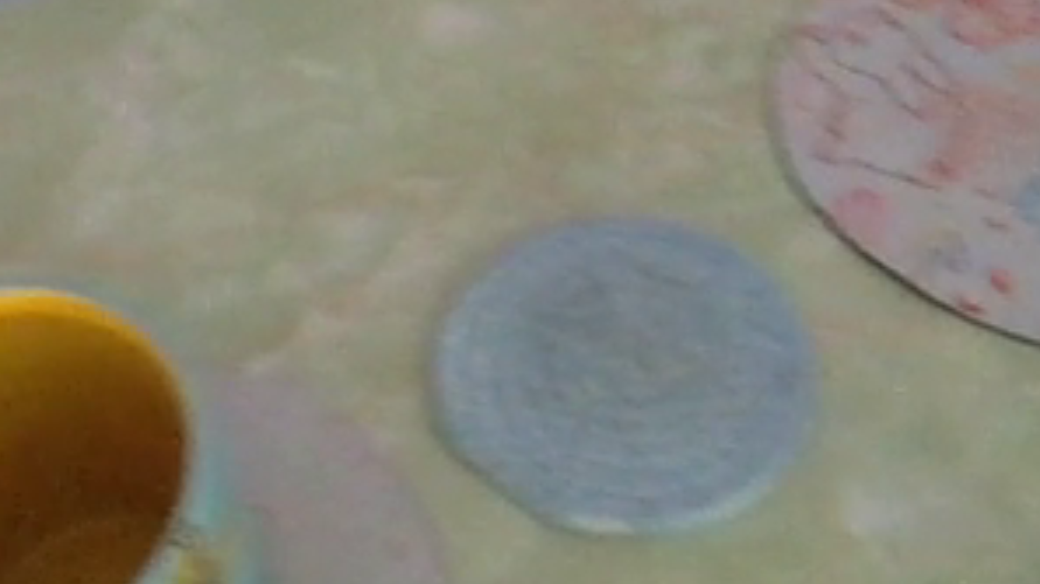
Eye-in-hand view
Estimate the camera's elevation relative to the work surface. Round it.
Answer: 35 centimeters
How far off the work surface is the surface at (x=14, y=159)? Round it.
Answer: 0 centimeters
